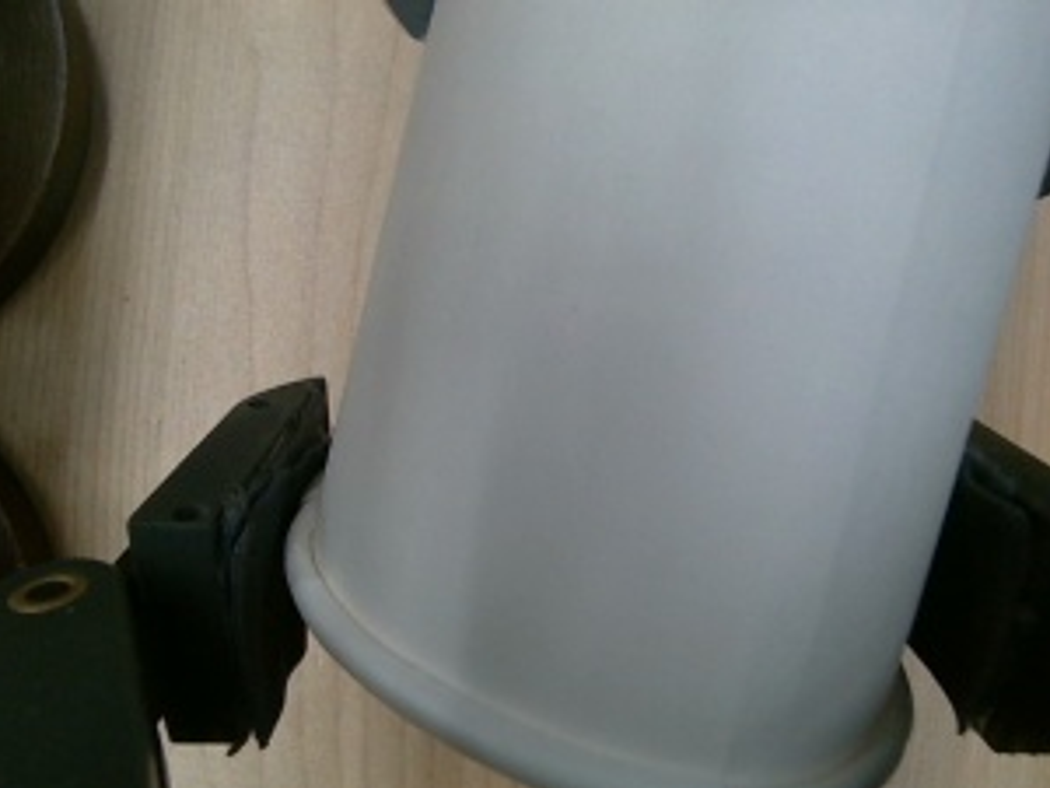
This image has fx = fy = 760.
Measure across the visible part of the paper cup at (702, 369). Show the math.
Real size ≈ 4.9 cm
Edge pixels: (369, 284), (965, 437)
Apparent size = √((965 - 369)² + (437 - 284)²) = 615 px
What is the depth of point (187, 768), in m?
0.145
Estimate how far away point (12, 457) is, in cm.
14.5
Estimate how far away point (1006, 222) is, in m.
0.054
